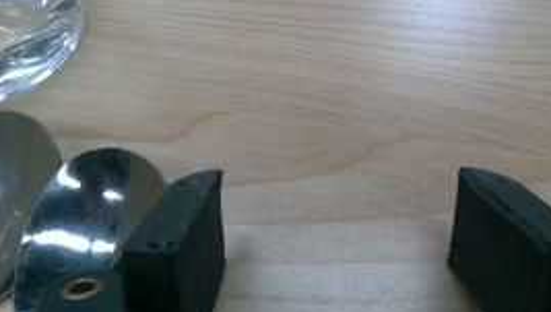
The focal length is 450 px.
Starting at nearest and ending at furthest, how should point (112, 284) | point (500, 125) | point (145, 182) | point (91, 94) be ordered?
point (112, 284) < point (145, 182) < point (500, 125) < point (91, 94)

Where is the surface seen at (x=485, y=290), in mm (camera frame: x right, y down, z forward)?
(38, 24, 78)

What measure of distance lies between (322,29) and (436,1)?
4.2cm

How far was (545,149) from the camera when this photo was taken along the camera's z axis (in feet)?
0.388

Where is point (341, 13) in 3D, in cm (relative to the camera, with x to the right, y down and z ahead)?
(2.3, -4.9, 15.6)

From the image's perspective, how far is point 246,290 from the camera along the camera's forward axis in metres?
0.106

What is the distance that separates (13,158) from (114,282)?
0.062 meters

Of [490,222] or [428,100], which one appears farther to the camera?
[428,100]

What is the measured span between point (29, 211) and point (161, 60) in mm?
66

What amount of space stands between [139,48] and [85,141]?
0.129ft

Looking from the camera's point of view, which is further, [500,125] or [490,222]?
[500,125]

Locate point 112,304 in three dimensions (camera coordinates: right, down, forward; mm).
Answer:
(-22, 20, 61)

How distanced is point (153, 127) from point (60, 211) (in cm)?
4.3

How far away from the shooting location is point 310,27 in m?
0.154

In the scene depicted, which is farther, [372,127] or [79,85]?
[79,85]

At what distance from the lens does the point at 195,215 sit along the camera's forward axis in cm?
7.5

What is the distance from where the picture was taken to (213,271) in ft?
0.284

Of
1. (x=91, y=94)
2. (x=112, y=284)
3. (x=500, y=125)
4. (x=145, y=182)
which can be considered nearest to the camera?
(x=112, y=284)

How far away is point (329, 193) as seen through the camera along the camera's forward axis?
0.118 metres

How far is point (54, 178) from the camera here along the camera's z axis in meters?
0.105

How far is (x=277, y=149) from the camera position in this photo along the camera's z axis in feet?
0.417

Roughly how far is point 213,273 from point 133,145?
61mm

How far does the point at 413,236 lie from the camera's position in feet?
0.356
